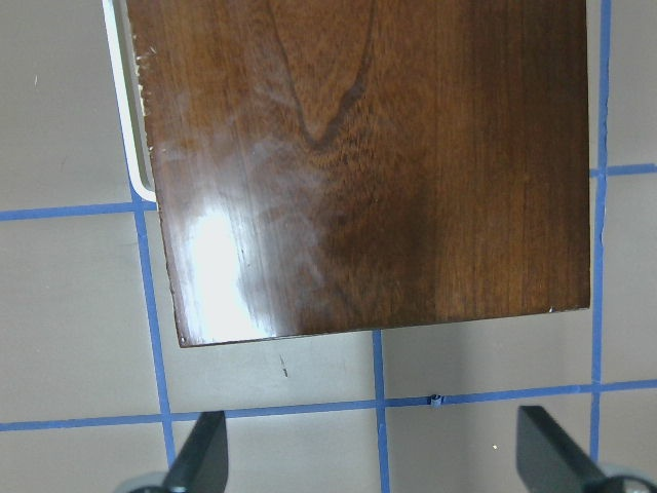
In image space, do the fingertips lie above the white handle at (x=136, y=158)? no
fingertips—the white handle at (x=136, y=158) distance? 0.260 m
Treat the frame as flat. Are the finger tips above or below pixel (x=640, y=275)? below
